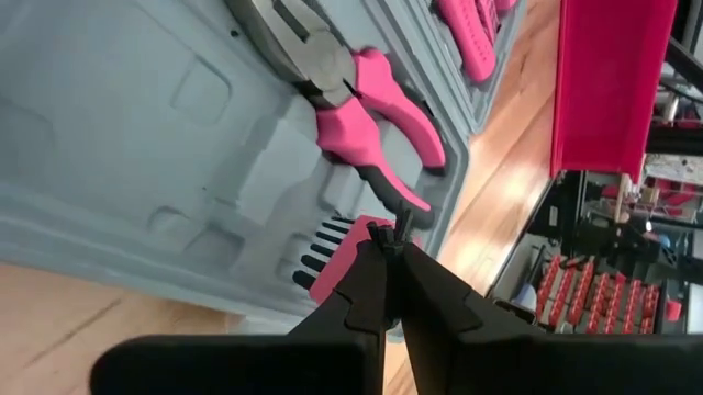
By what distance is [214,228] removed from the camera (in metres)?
0.122

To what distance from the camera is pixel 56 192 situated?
0.294 ft

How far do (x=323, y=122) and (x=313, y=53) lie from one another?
26 millimetres

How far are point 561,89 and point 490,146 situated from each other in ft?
0.766

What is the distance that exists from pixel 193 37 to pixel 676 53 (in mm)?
617

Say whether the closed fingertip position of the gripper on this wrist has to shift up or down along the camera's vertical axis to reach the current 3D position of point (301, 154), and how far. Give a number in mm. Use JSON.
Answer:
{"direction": "up", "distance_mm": 36}

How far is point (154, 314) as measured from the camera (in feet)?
0.378

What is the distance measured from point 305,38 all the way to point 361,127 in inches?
1.54

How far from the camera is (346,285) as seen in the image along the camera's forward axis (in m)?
0.076

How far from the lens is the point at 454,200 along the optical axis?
0.221 meters

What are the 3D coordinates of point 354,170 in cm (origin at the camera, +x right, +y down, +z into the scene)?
(0.0, -1.3, 15.1)

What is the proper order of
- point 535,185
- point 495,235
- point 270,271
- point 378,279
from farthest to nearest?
1. point 535,185
2. point 495,235
3. point 270,271
4. point 378,279

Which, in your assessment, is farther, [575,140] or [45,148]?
[575,140]

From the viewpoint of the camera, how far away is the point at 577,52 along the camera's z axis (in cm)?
44.7

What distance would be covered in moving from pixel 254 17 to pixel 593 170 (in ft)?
1.862

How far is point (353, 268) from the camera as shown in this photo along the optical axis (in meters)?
0.086

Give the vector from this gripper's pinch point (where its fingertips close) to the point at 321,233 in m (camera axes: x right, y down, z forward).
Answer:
(-0.024, -0.006, 0.040)

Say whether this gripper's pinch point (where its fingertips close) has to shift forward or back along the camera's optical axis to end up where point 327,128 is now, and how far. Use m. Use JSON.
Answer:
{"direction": "forward", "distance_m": 0.027}

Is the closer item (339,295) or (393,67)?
(339,295)

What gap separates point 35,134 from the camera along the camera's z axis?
8.4 centimetres

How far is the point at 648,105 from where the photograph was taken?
0.426 m

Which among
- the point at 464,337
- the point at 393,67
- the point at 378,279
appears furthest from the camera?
the point at 393,67

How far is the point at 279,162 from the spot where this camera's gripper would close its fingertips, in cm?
5.0

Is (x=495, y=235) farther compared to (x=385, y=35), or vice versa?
(x=495, y=235)

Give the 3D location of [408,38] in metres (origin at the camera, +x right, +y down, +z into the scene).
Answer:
(0.023, -0.070, 0.151)

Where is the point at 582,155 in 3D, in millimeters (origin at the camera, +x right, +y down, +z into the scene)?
(337, -68, 521)

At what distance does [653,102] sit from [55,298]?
56.5 cm
